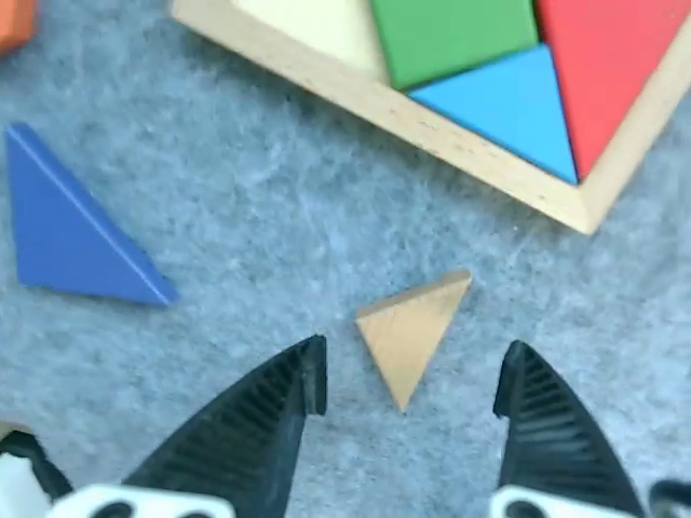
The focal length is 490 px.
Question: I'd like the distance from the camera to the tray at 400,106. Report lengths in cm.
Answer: Measured from the camera, the tray at 400,106 is 12.0 cm away.

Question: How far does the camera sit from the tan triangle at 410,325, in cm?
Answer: Looking through the camera, the tan triangle at 410,325 is about 13.7 cm away.

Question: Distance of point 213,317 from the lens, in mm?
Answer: From the viewpoint of this photo, point 213,317 is 149 mm away.

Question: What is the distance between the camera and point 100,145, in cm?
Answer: Point 100,145 appears at a camera distance of 13.7 cm.

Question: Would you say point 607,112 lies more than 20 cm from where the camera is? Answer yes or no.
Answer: no

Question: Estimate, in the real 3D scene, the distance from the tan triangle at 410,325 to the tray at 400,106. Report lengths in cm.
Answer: The distance from the tan triangle at 410,325 to the tray at 400,106 is 5.9 cm.

